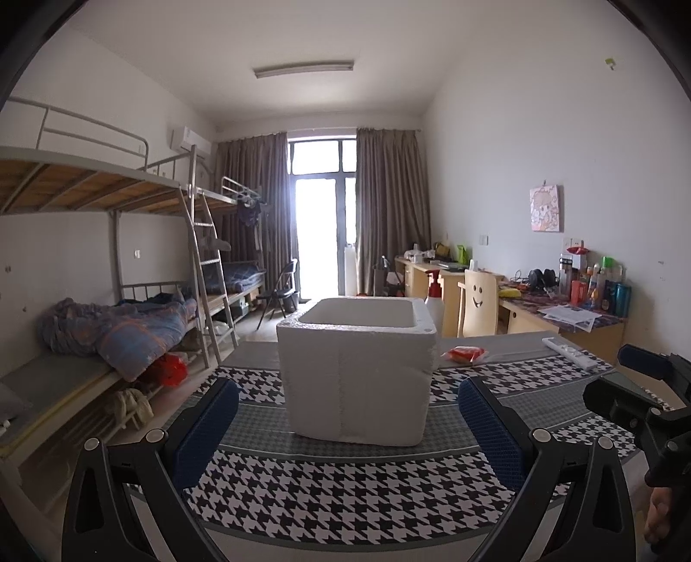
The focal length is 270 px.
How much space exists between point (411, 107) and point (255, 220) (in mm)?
2931

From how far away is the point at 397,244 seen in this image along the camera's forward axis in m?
3.895

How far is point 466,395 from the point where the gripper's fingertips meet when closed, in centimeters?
5.9

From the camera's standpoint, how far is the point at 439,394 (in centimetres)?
42.4

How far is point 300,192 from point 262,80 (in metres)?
1.901

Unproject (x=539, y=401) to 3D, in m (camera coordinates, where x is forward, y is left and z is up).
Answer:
(0.352, -0.335, -0.175)

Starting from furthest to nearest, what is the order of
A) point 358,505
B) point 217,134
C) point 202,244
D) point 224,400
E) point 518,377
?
point 217,134, point 202,244, point 518,377, point 358,505, point 224,400

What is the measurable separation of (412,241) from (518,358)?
3.564 metres

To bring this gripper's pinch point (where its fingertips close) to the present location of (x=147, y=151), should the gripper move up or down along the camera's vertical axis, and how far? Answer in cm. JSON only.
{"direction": "up", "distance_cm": 95.6}

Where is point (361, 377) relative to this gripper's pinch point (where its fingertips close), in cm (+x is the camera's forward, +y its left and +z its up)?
(15.8, -1.5, -5.1)

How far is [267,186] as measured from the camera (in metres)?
3.668

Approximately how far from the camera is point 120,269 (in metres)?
1.859

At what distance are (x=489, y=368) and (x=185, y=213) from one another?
198.5 centimetres

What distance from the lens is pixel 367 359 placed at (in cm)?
28.2

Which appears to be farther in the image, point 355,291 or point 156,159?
point 355,291

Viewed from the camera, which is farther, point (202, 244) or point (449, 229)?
point (449, 229)

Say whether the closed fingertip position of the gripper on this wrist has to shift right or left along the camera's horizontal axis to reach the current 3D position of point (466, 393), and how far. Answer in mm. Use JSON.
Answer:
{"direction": "right", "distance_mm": 51}

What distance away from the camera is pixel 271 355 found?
1.951 ft

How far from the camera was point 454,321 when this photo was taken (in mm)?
1969

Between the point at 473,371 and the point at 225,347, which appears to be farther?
the point at 225,347

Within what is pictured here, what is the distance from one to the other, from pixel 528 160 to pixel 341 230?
299.6 centimetres

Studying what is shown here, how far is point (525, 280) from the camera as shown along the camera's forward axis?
4.737 feet

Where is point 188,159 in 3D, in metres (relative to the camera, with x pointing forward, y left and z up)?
(2.890, 2.272, 2.016)

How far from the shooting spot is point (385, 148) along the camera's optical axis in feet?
11.754

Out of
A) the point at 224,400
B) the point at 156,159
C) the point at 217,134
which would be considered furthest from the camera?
the point at 217,134

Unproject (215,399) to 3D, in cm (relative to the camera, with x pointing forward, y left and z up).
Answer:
(8.8, 5.0, -3.8)

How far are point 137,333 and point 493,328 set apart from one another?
1808mm
